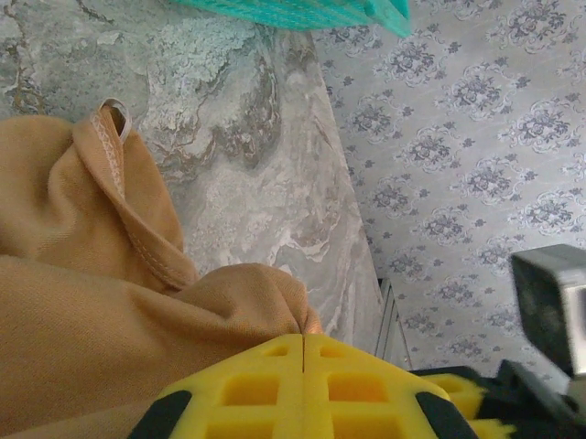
- How far is the point at column 274, row 196 from where the picture was taken? (in meters) Round it. Leave out the unit.
= 0.27
- How far is the point at column 558, row 220 from where the picture was taken? (in meters) Round it. Leave out the unit.
= 0.46
- How far is the point at column 33, row 89 from where the picture was taken? (in meters) Round it. Leave out the unit.
= 0.13
- How far is the point at column 563, row 405 from where the picture was taken? (in meters) Round it. Leave out the unit.
= 0.15
- How far is the point at column 84, row 402 from where the picture was taken? (in meters) Round it. Leave out the unit.
= 0.10
- How far is the point at column 286, row 98 from where the picture was taken? (in meters) Round it. Leave out the unit.
= 0.32
- For the log: distance between the point at column 130, row 44 and the point at column 563, row 405? (in meters) Round it. Leave out the unit.
= 0.25
- Distance from camera to the point at column 130, row 44: does it exceed 0.39 m?
= no
